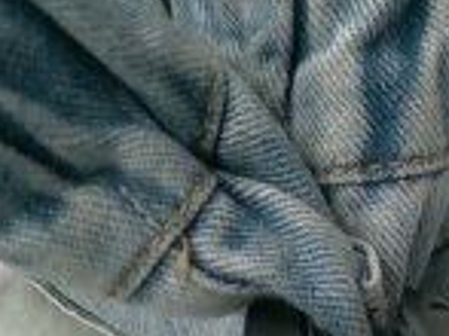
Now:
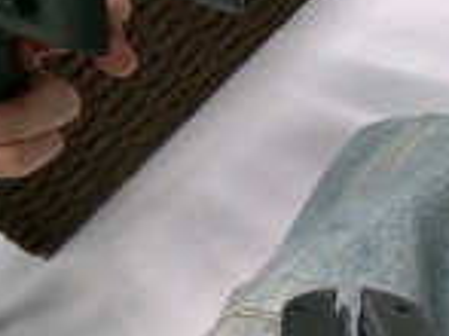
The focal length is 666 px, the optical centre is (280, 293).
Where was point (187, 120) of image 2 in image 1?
out of view
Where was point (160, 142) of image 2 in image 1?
out of view
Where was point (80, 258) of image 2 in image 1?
out of view
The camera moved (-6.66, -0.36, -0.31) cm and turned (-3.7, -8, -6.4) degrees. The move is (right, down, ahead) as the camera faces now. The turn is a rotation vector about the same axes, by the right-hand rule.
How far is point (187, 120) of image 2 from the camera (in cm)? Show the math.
Match in image 1: out of view, so can't triangulate
Depth ≈ 43.5 cm
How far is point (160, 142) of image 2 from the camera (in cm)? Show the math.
Match in image 1: out of view, so can't triangulate
Depth ≈ 43.2 cm
